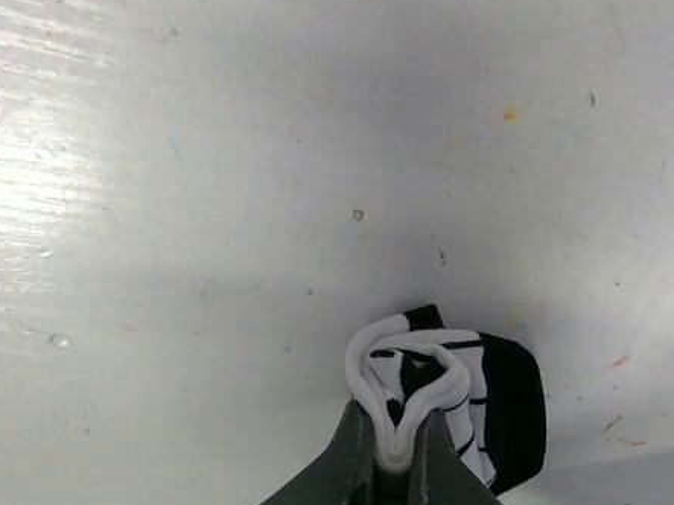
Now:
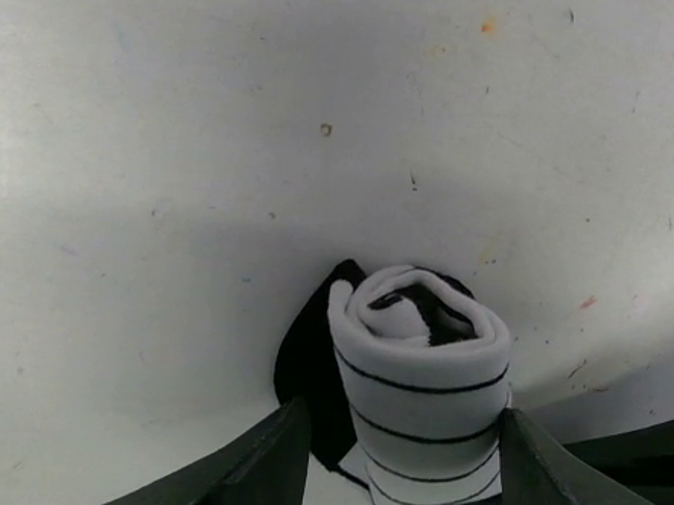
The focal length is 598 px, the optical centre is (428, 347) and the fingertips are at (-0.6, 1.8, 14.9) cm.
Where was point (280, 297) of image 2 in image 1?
[318, 363]
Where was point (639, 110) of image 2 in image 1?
[666, 179]
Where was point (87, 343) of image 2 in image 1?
[145, 406]
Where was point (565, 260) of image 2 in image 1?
[595, 322]
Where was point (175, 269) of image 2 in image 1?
[222, 342]
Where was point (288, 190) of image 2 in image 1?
[324, 269]
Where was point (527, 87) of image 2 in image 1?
[551, 166]
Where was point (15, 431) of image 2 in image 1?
[84, 482]
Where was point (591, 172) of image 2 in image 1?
[618, 239]
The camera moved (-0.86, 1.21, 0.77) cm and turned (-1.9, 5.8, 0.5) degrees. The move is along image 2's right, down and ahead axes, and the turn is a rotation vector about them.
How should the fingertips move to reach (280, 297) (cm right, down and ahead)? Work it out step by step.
In image 1: (318, 363)
Lens distortion: small
Corrected for the turn = (318, 363) rotated by (1.9, -5.8, -0.5) degrees = (254, 345)
Disparity in y = 345 - 297 = 48 px
Pixels from centre = 345 - 347 = -2 px
Depth = (focal length * move down - pixels from centre * move ahead) / disparity = (598 * 1.21 - (-2) * 0.77) / 48 = (723.58 - (-1.54)) / 48 = 725.12 / 48 = 15.1 cm
Right of the camera = (x - centre x) * depth / focal length = (280 - 428) * 15.1 / 598 = -3.7 cm
Down from the camera = (y - centre y) * depth / focal length = (297 - 347) * 15.1 / 598 = -1.3 cm
Offset = (right, down, depth) - fingertips = (-3.7, -1.3, 15.1) - (-0.6, 1.8, 14.9) = (-3.1, -3.1, 0.2) cm
If I closed now, would that point be between the fingertips? no
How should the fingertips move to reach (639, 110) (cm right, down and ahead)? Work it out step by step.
In image 1: (666, 179)
Lens distortion: small
Corrected for the turn = (666, 179) rotated by (1.9, -5.8, -0.5) degrees = (599, 162)
Disparity in y = 162 - 110 = 52 px
Pixels from centre = 162 - 347 = -185 px
Depth = (focal length * move down - pixels from centre * move ahead) / disparity = (598 * 1.21 - (-185) * 0.77) / 52 = (723.58 - (-142.45)) / 52 = 866.03 / 52 = 16.7 cm
Right of the camera = (x - centre x) * depth / focal length = (639 - 428) * 16.7 / 598 = 5.9 cm
Down from the camera = (y - centre y) * depth / focal length = (110 - 347) * 16.7 / 598 = -6.6 cm
Offset = (right, down, depth) - fingertips = (5.9, -6.6, 16.7) - (-0.6, 1.8, 14.9) = (6.5, -8.4, 1.8) cm
If I closed now, would that point be between the fingertips? no
